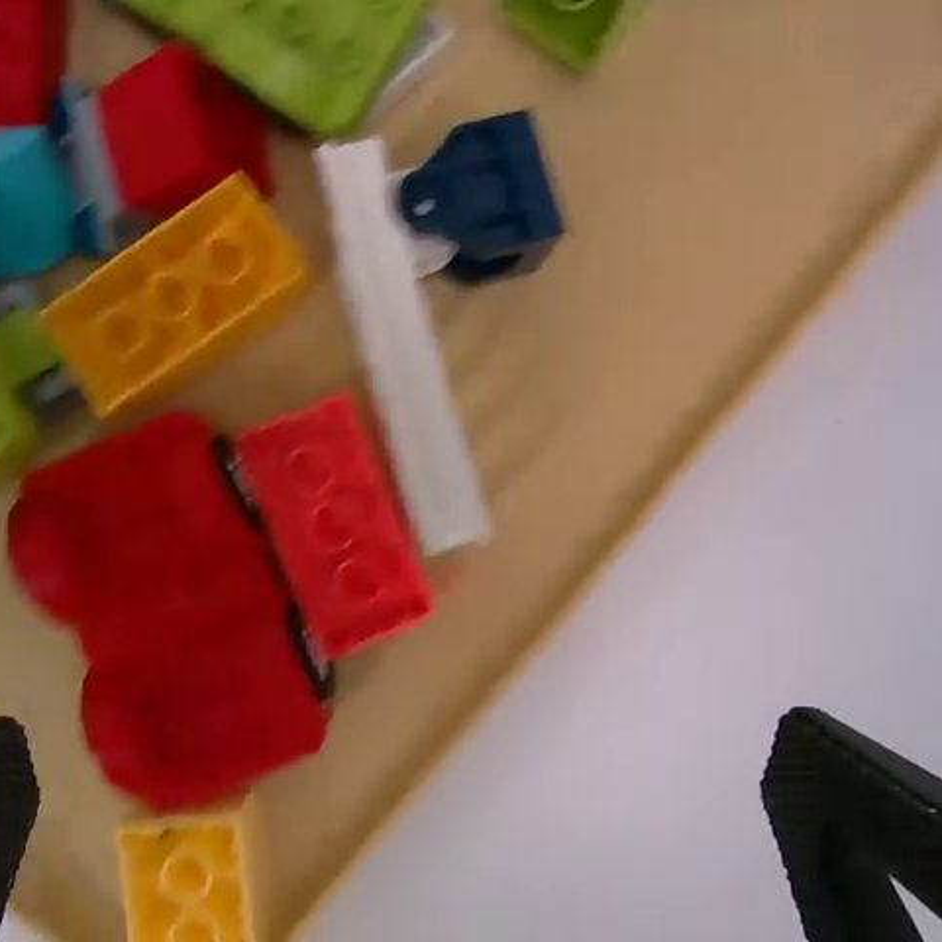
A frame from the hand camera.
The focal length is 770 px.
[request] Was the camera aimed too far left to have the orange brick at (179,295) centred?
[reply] no
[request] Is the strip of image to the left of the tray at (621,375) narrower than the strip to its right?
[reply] no
